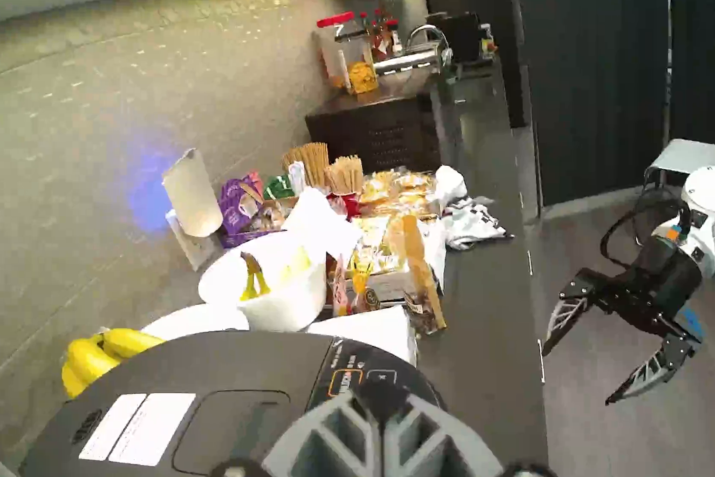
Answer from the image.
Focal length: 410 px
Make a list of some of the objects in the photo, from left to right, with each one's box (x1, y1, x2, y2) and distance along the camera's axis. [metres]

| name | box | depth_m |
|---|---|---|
| yellow banana | [61, 361, 86, 399] | 0.443 |
| yellow banana | [66, 336, 120, 385] | 0.446 |
| yellow banana | [101, 328, 164, 358] | 0.480 |
| white bowl | [199, 231, 326, 332] | 0.645 |
| purple snack bag | [218, 176, 259, 235] | 0.859 |
| wooden stick bundle | [282, 142, 329, 189] | 1.111 |
| red-lidded plastic jar | [316, 11, 355, 89] | 1.251 |
| wooden stick bundle | [327, 156, 364, 196] | 1.109 |
| black and white cloth | [442, 196, 513, 251] | 0.983 |

